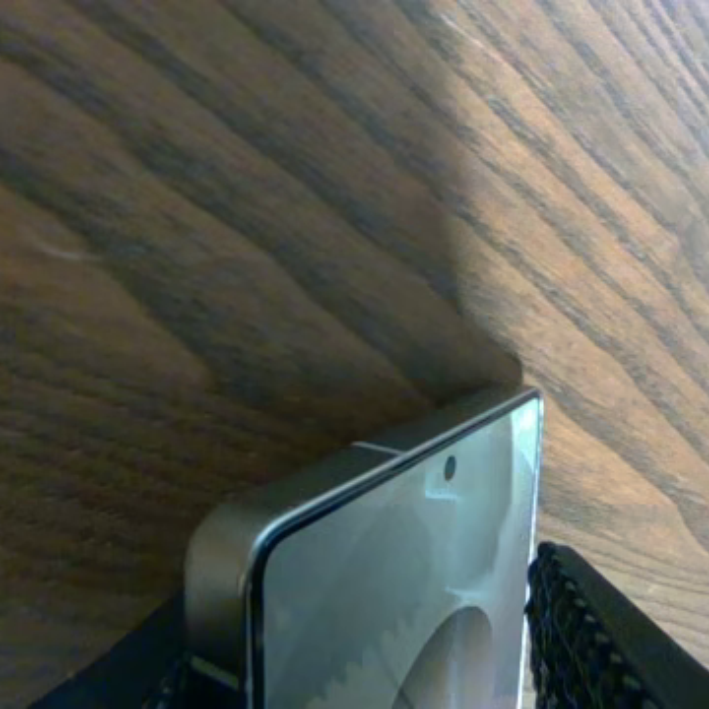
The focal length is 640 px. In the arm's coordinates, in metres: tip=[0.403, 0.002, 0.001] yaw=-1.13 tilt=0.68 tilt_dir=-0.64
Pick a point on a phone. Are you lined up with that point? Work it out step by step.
Phone: at (357, 568)
Going straight down, the gripper lands at: (393, 581)
Gap right in the image ≈ -0.015 m
Gap up in the image ≈ 0.013 m
Image right, in the arm's axes = (cos(yaw), sin(yaw)) = (cos(-1.13), sin(-1.13)) = (0.427, -0.904)
Image up, in the arm's axes = (-sin(yaw), cos(yaw)) = (0.904, 0.427)
Move = gap right × image right + gap up × image up = -0.015 × (0.427, -0.904) + 0.013 × (0.904, 0.427) = (0.005, 0.019) m
New position = tip + move = (0.403, 0.002) + (0.005, 0.019) = (0.408, 0.021) m
Distance to move = √(0.005² + 0.019²) = 0.01965 m
Lined up (within 0.02 m)? 0.01965 < 0.02, so yes
